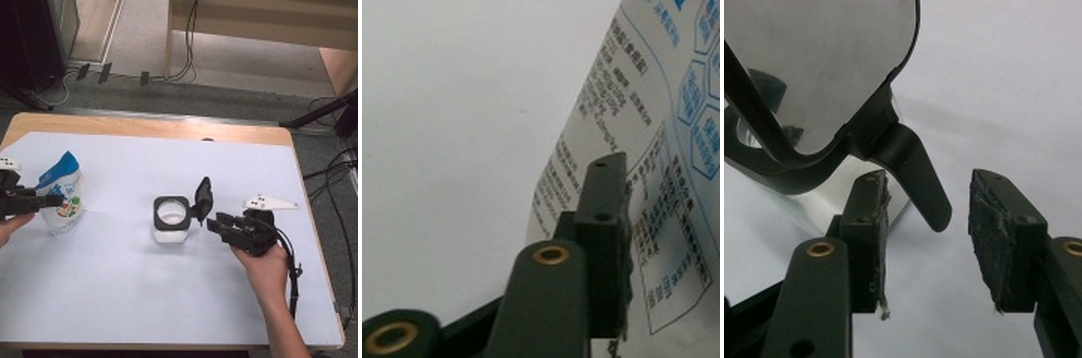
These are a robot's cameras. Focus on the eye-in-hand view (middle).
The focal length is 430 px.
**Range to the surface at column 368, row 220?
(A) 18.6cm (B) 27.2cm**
A

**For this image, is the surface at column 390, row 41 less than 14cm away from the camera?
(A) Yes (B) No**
B

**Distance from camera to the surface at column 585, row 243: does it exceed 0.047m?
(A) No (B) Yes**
B

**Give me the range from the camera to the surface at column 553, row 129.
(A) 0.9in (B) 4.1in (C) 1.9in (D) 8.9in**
D

